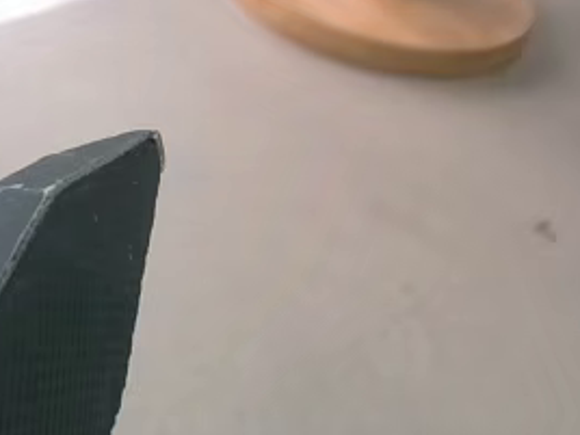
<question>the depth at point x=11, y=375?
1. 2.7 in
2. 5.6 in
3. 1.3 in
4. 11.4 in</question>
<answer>1.</answer>
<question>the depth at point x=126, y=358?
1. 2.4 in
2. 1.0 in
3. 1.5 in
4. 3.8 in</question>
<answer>4.</answer>
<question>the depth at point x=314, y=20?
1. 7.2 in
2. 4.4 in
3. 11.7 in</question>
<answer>3.</answer>
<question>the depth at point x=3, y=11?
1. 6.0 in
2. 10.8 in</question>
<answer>2.</answer>
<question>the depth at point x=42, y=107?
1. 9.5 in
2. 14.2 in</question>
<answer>1.</answer>
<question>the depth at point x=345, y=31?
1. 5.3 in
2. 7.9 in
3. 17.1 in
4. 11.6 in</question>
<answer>4.</answer>
